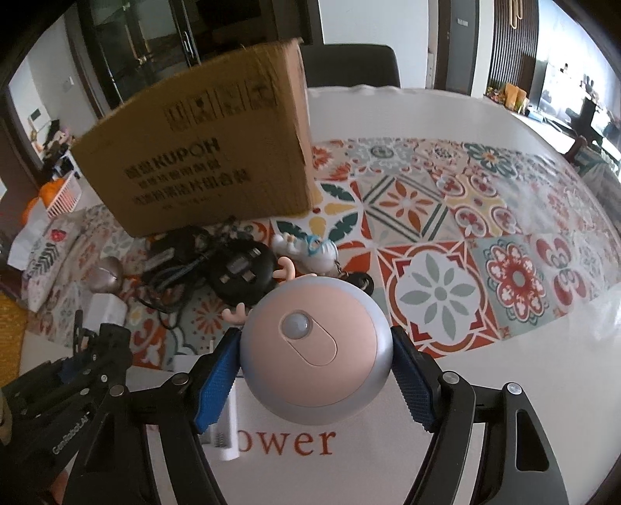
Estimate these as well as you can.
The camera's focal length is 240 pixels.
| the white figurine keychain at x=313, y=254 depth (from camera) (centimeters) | 17 |
